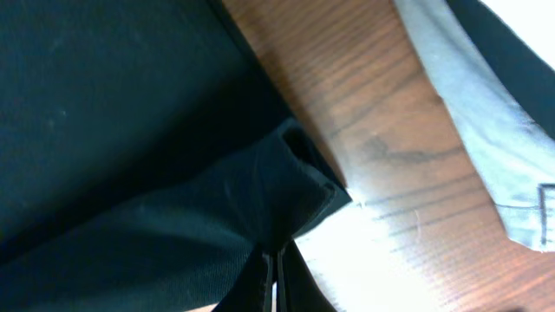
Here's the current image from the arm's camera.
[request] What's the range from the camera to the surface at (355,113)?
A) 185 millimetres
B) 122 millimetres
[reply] A
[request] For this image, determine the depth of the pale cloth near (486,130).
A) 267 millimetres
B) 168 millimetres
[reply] B
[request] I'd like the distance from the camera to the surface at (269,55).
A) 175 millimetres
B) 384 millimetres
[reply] A
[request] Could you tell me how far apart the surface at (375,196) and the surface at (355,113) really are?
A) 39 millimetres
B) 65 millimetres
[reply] B
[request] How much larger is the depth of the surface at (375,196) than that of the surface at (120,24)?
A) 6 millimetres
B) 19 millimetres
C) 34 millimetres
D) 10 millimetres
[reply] C
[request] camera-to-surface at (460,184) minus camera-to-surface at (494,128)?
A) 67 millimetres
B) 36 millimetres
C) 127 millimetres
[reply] B
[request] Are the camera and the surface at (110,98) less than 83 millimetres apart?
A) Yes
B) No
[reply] B
